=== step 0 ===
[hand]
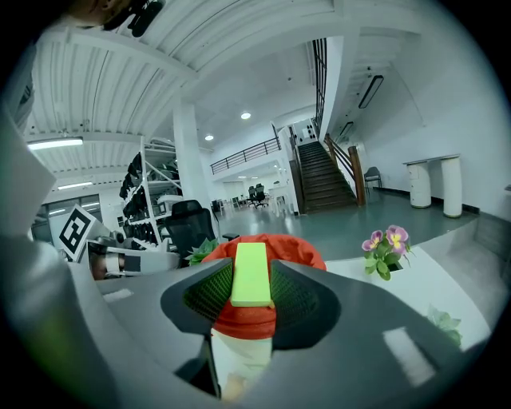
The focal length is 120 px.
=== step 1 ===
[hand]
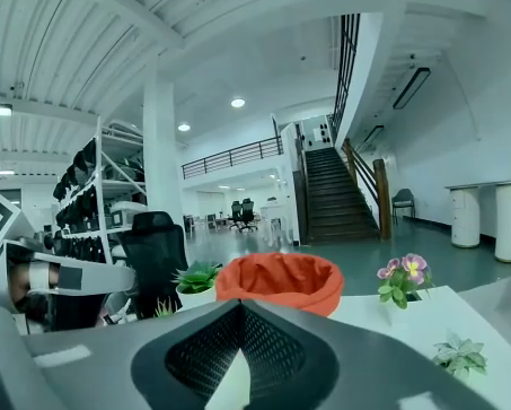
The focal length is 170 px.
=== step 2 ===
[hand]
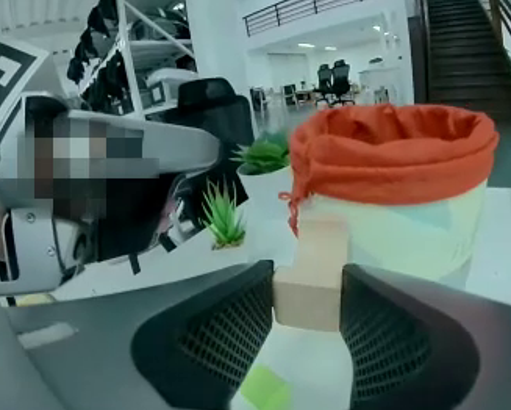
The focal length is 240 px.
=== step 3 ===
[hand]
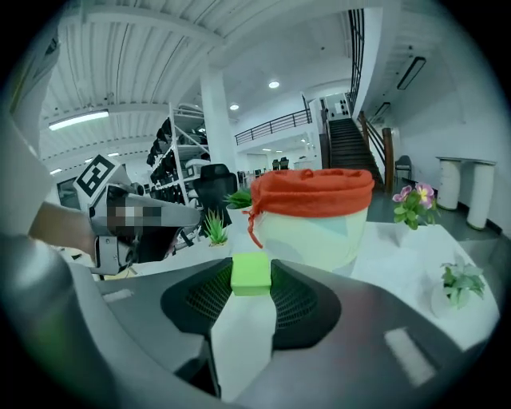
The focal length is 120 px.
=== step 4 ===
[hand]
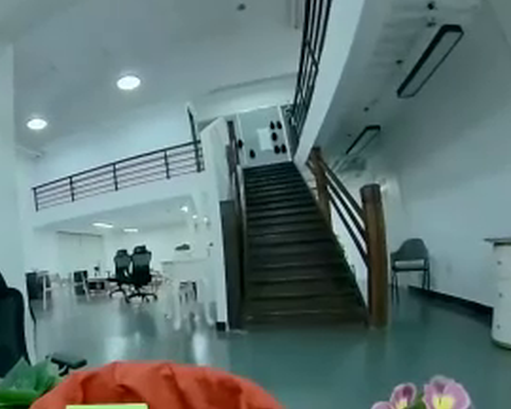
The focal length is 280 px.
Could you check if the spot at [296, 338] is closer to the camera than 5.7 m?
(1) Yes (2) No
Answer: 1
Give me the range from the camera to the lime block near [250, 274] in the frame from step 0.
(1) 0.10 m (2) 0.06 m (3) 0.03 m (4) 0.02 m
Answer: 1
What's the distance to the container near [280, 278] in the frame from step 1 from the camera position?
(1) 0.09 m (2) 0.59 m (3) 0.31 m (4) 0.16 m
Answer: 3
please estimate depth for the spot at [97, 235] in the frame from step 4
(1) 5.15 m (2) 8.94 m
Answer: 1
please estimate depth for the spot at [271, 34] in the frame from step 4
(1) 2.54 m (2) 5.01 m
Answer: 2
